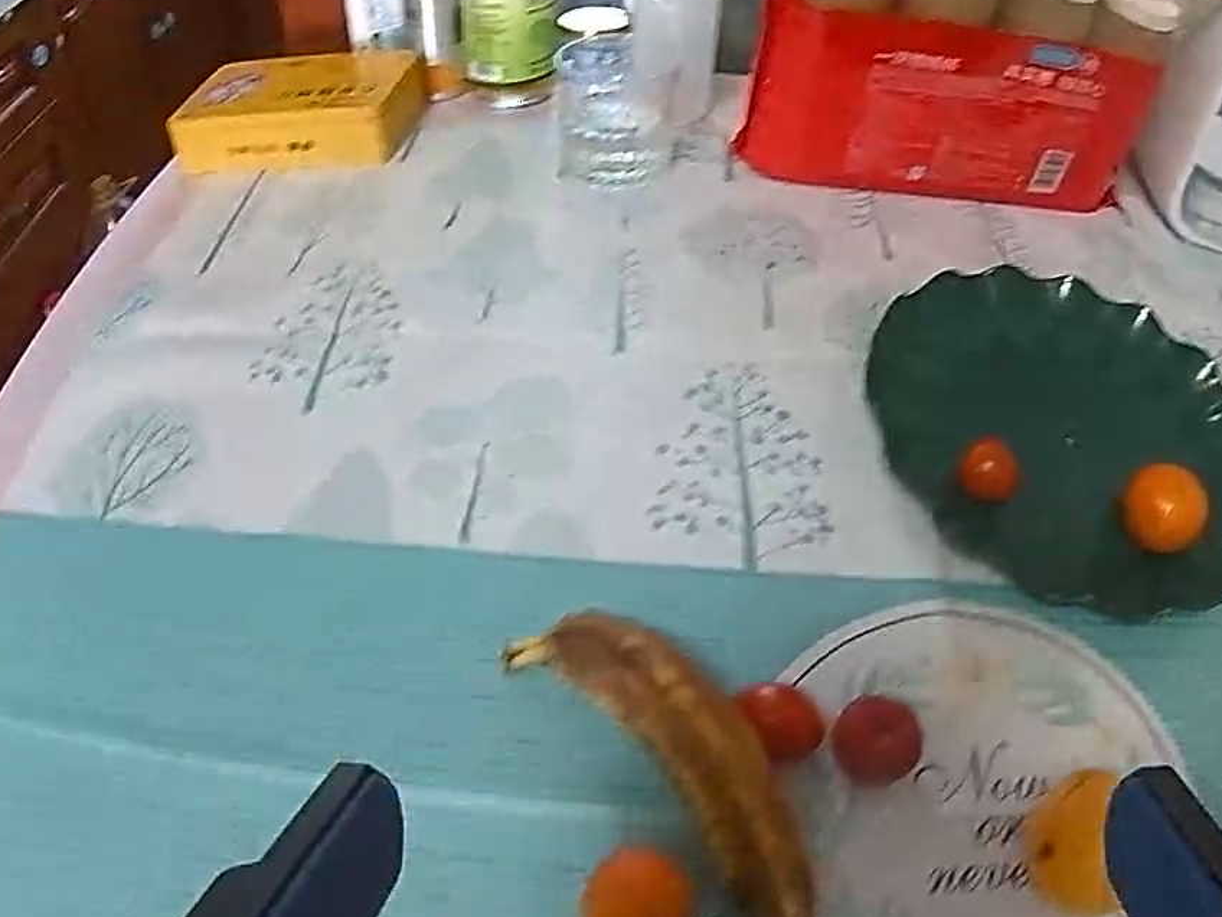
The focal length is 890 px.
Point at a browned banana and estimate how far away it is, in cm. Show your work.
Location: (631, 668)
Endpoints: (559, 620), (812, 885)
Size in the image = √((812 − 559)² + (885 − 620)²) = 366 px
True size ≈ 13.2 cm
Distance from the camera = focal length × true size ÷ size in the image = 890 × 13.2 ÷ 366 = 32.1 cm
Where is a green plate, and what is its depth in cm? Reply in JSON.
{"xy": [1055, 368], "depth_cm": 48.6}
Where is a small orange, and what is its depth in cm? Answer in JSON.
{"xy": [1167, 511], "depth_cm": 39.5}
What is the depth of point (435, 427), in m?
0.416
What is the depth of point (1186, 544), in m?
0.400
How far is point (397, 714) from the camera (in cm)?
32.8
